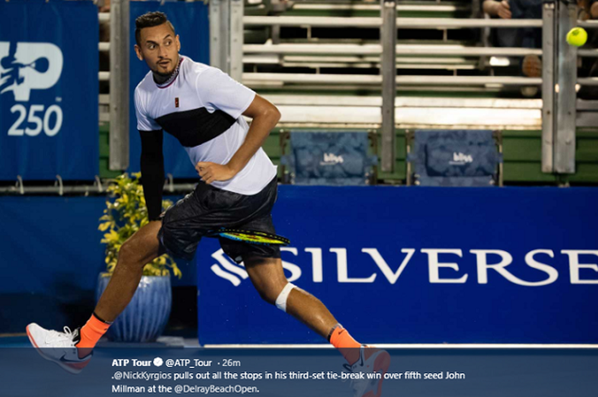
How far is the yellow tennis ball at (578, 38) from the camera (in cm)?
1720.3
